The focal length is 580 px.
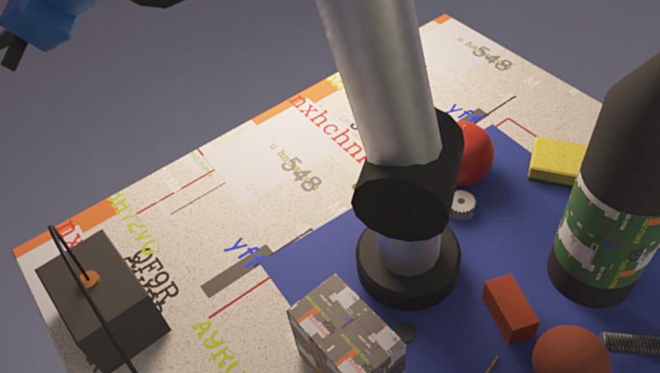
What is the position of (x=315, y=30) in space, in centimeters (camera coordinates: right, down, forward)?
(-5.2, -57.0, 210.9)

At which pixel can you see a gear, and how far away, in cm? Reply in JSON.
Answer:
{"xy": [462, 205], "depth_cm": 67.2}

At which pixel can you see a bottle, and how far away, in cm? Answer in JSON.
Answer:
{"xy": [633, 173], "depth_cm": 44.6}

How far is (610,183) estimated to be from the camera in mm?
468

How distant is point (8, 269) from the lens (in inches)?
59.96

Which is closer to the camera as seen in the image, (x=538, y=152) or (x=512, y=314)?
(x=512, y=314)

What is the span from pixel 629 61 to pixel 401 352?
171.5cm

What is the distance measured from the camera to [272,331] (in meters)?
0.607

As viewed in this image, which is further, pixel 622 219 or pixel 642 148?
pixel 622 219

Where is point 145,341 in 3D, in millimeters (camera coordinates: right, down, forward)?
(-190, 160, 599)

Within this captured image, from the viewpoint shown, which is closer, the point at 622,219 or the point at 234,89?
the point at 622,219

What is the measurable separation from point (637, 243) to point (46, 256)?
2.111 feet

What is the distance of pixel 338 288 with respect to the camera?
0.525 meters

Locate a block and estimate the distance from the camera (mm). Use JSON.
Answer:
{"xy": [510, 309], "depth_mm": 563}

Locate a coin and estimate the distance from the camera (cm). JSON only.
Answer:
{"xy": [405, 331], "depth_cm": 59.1}

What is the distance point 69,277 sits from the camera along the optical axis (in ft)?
1.920

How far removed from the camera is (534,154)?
0.703 m

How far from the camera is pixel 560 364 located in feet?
1.631

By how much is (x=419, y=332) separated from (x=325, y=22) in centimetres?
34.0

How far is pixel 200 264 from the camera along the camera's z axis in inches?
26.44

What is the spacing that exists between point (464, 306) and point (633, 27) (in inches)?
69.18
